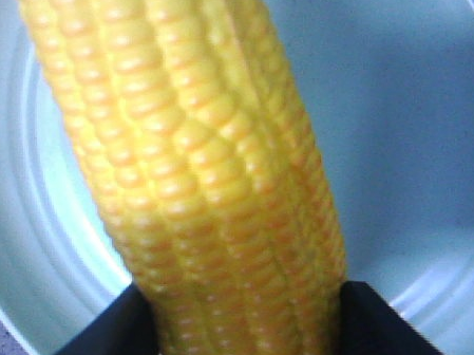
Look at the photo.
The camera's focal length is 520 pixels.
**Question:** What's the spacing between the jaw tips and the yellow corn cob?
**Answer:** 0.064 m

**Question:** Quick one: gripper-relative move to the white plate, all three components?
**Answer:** Right: 0.053 m / up: 0.051 m / forward: 0.048 m

